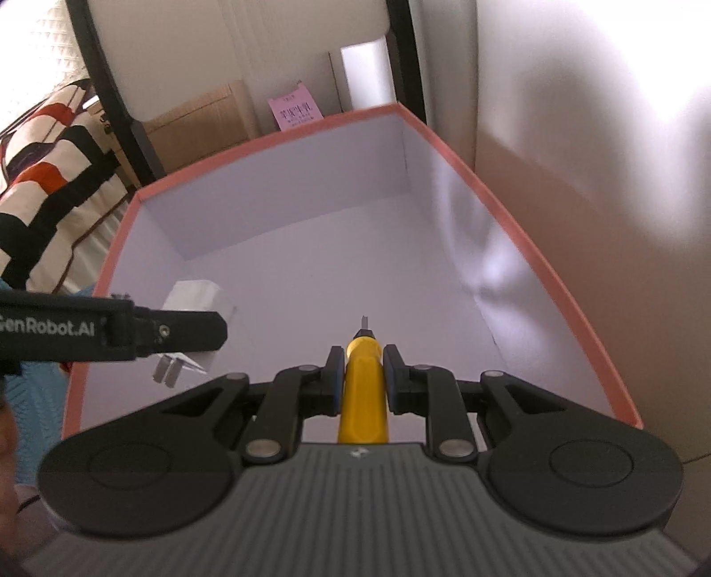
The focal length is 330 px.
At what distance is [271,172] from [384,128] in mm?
123

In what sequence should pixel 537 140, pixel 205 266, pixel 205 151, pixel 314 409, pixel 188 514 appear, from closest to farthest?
1. pixel 188 514
2. pixel 314 409
3. pixel 537 140
4. pixel 205 266
5. pixel 205 151

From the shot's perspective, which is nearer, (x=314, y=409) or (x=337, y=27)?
(x=314, y=409)

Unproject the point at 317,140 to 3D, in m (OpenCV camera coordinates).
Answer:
(-0.043, -0.137, 0.301)

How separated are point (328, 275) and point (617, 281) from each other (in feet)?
0.926

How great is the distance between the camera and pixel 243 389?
8.0 cm

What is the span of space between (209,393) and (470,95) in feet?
1.067

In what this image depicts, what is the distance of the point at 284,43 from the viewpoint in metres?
0.236

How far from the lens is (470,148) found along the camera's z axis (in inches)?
12.48

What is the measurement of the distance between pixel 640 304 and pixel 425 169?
228 millimetres

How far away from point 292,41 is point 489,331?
0.331m

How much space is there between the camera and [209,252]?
362 millimetres

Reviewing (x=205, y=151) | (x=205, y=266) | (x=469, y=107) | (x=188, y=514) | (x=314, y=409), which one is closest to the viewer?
(x=188, y=514)

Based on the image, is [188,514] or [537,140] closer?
[188,514]

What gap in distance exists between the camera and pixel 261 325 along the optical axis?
0.329 m

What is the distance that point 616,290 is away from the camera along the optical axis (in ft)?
0.640

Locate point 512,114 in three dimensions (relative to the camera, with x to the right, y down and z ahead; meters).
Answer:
(0.131, -0.142, 0.236)

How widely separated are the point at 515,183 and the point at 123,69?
1.275ft

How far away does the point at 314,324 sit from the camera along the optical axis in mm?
324

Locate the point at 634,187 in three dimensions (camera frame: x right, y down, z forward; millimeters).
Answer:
(178, -59, 151)

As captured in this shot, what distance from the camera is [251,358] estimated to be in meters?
0.306

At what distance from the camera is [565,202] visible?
223mm
